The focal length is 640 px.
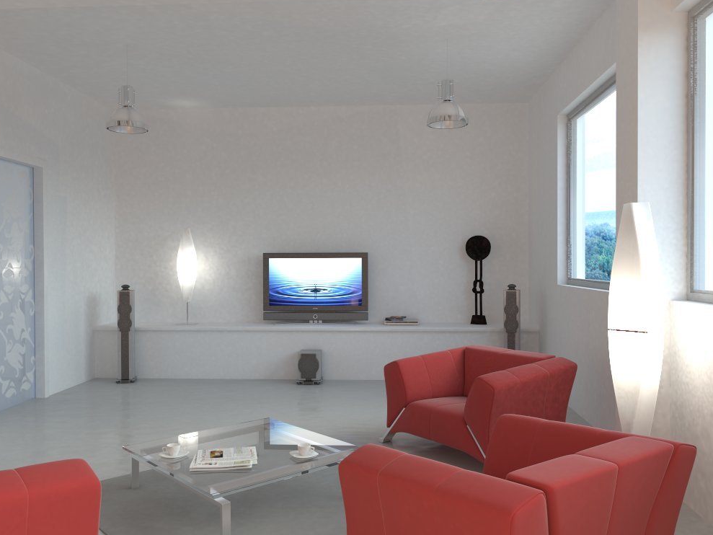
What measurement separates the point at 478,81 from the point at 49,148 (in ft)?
15.8

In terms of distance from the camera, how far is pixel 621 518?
91.4 inches

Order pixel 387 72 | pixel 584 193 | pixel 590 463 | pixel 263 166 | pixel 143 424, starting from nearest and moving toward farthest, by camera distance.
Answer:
pixel 590 463 < pixel 143 424 < pixel 584 193 < pixel 387 72 < pixel 263 166

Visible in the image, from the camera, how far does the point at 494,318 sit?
27.4ft

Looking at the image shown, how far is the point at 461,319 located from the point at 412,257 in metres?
1.04

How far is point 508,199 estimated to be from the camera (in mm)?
8308

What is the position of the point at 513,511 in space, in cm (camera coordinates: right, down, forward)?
(47, 73, 192)

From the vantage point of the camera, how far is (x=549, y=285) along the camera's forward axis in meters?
7.15

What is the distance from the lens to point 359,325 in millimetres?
8022

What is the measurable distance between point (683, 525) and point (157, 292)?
22.5 ft

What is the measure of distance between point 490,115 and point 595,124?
2.52 m

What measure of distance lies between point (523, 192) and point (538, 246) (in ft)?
3.11

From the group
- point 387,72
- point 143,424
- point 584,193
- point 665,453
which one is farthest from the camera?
point 387,72

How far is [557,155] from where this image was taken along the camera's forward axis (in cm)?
680

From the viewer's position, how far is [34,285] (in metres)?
6.87

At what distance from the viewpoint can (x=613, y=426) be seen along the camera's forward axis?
199 inches

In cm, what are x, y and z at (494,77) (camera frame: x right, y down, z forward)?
(154, -212, 714)

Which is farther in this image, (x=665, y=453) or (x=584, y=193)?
(x=584, y=193)

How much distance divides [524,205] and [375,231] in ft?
6.45

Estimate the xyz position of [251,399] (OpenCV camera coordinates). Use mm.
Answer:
(-1101, 1393, 6731)

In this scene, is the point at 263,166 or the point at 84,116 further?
the point at 263,166

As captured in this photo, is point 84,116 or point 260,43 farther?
point 84,116

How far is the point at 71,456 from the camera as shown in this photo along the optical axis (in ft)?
15.7
